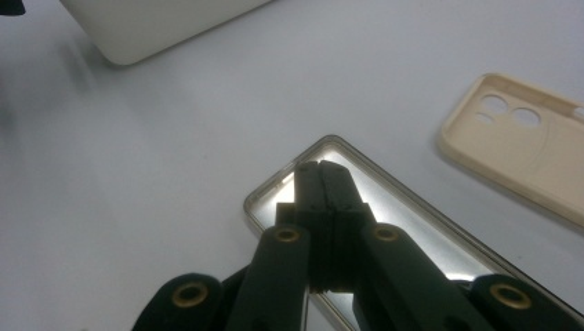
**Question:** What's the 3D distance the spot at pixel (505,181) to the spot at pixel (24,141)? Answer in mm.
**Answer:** A string stretched from the spot at pixel (505,181) to the spot at pixel (24,141) would measure 340 millimetres.

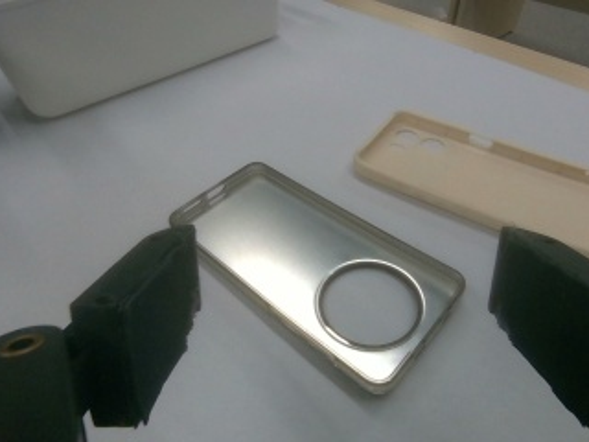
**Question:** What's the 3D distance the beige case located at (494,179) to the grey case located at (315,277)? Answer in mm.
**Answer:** A string stretched from the beige case located at (494,179) to the grey case located at (315,277) would measure 145 millimetres.

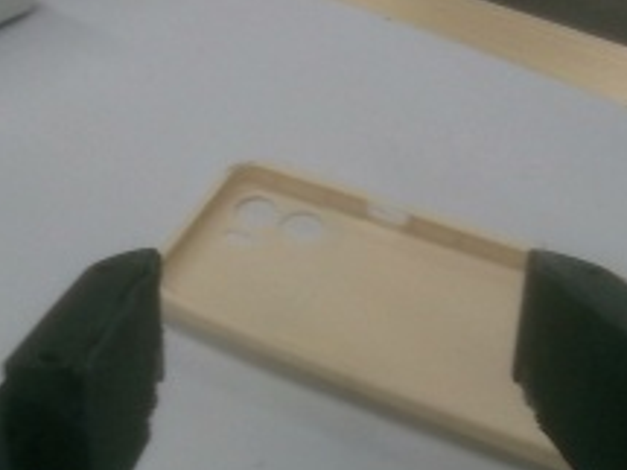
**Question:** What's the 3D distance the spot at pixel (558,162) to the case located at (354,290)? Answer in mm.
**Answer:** A string stretched from the spot at pixel (558,162) to the case located at (354,290) would measure 122 millimetres.

